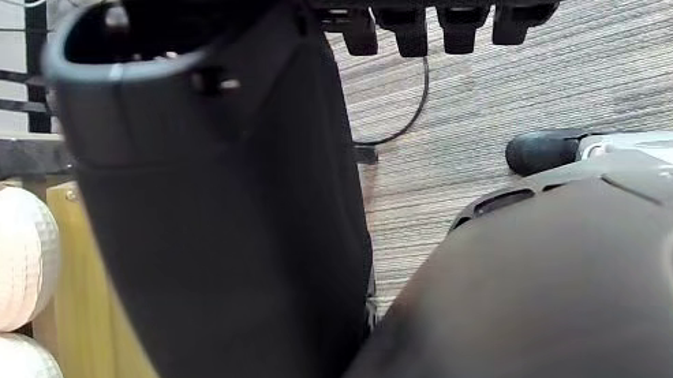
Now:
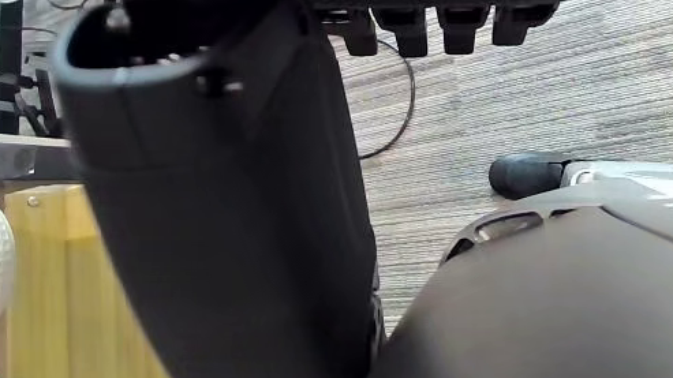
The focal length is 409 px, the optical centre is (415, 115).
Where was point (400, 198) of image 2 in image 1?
[418, 181]
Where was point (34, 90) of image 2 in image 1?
hidden
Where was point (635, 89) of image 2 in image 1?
[652, 61]
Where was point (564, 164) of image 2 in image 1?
[579, 139]
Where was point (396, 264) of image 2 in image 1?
[417, 244]
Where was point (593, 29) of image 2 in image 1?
[607, 2]
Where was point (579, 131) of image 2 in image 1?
[596, 107]
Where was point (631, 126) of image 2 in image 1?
[649, 99]
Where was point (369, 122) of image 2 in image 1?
[384, 107]
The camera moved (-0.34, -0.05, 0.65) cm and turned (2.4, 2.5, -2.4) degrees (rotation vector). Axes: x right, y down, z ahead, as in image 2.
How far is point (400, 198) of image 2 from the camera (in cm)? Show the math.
Match in image 1: (418, 181)
Lens distortion: small
Corrected for the turn = (418, 181) rotated by (-2.4, -2.5, 2.4) degrees = (397, 198)
Parallax in x = 397 - 400 = -3 px, too small to triangulate
Depth ≈ 62.1 cm
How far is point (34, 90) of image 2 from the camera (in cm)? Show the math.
Match in image 1: hidden, so can't triangulate
Depth ≈ 88.9 cm
